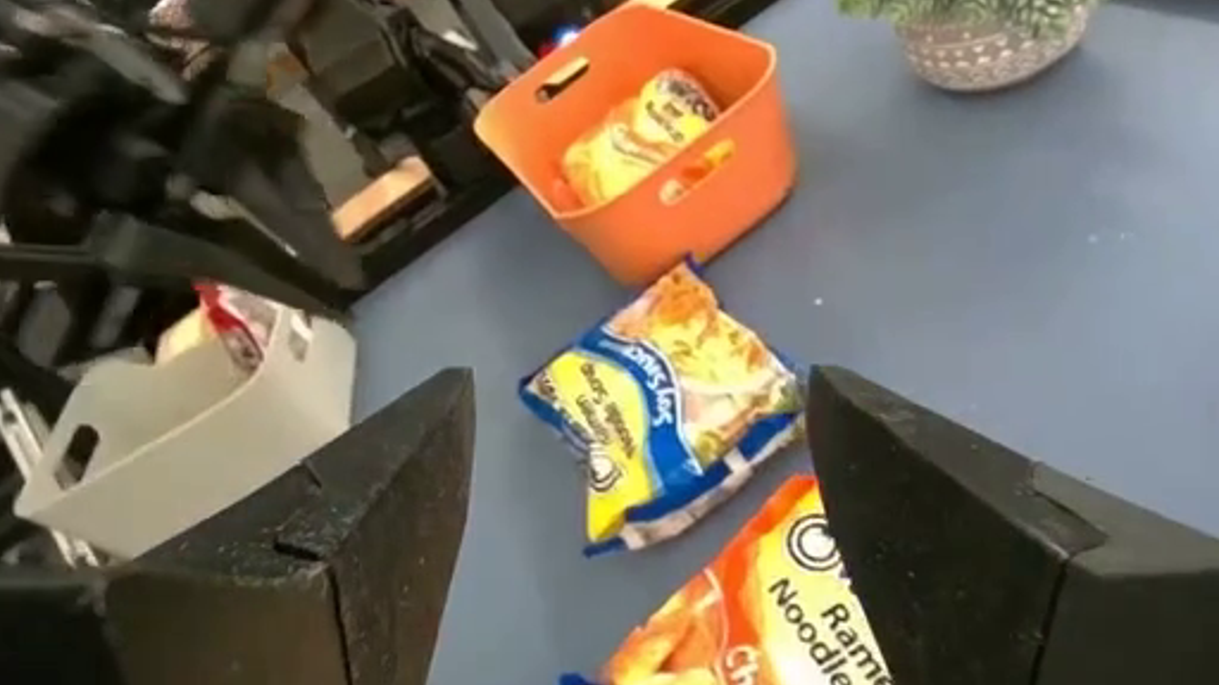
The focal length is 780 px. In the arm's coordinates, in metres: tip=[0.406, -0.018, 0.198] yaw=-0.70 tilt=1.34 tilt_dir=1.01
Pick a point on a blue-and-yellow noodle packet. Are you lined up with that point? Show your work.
Blue-and-yellow noodle packet: at (667, 396)
Going straight down, the gripper lands: below the image
Gap right in the image ≈ -0.059 m
Gap up in the image ≈ 0.161 m
Image right, in the arm's axes = (cos(yaw), sin(yaw)) = (cos(-0.70), sin(-0.70)) = (0.765, -0.644)
Image up, in the arm's axes = (-sin(yaw), cos(yaw)) = (0.644, 0.765)
Move = gap right × image right + gap up × image up = -0.059 × (0.765, -0.644) + 0.161 × (0.644, 0.765) = (0.059, 0.161) m
New position = tip + move = (0.406, -0.018) + (0.059, 0.161) = (0.465, 0.143) m
Distance to move = √(0.059² + 0.161²) = 0.171 m
Lined up (within 0.02 m)? 0.171 ≥ 0.02, so no
